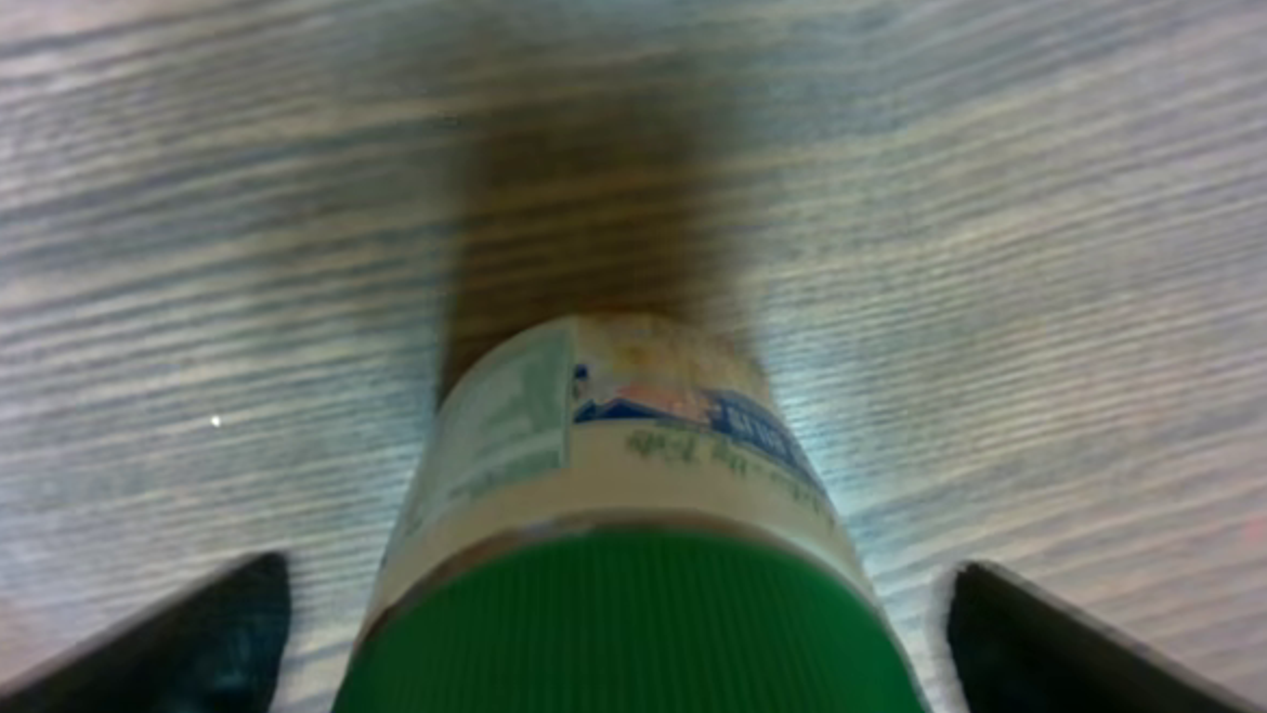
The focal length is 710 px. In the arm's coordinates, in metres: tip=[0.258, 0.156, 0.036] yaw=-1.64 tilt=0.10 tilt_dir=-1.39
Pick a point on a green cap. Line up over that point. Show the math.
Green cap: pixel (631, 631)
Where the gripper would land: (603, 428)
Offset right in the picture: about -0.002 m
Offset up in the picture: about 0.022 m, ignoring height (the point only appears below the landing spot because of the viewpoint)
Picture right, in the arm's axes = (cos(yaw), sin(yaw)) = (cos(-1.64), sin(-1.64)) = (-0.069, -0.998)
Picture up, in the arm's axes = (-sin(yaw), cos(yaw)) = (0.998, -0.069)
Move = offset right * picture right + offset up * picture up = -0.002 * (-0.069, -0.998) + 0.022 * (0.998, -0.069) = (0.022, 0.000) m
Target = tip + move = (0.258, 0.156) + (0.022, 0.000) = (0.280, 0.156) m
Distance to move = sqrt(0.022^2 + 0.000^2) = 0.022 m
Lined up to begin with (within 0.02 m)? 0.022 >= 0.02, so no
